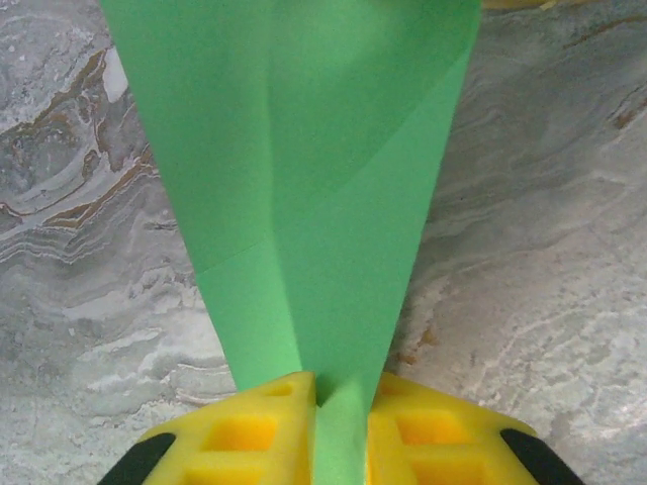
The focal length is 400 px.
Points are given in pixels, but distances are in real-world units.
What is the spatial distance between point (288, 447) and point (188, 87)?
0.10 meters

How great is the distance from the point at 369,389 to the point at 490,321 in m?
0.04

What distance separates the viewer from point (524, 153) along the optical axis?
9.6 cm

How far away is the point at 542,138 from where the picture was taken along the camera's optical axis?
95mm

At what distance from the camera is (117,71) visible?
13.2 cm

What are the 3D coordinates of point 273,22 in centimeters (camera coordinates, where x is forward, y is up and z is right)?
(10.8, 6.0, -1.5)

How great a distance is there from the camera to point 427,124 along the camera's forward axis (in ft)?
0.32

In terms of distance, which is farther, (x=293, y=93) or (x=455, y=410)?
(x=293, y=93)

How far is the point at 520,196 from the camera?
0.10 metres

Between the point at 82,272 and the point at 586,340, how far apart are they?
0.15 meters

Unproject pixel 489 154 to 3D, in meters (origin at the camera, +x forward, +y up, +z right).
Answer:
(0.098, 0.022, 0.040)

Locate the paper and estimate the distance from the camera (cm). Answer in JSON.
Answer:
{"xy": [324, 152], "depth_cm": 10.4}

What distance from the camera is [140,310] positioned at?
4.92 inches

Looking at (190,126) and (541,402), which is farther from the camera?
(190,126)

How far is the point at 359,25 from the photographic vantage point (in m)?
0.10

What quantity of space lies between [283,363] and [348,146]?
6.0cm

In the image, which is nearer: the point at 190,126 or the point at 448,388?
the point at 448,388

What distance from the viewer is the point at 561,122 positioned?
3.68 inches
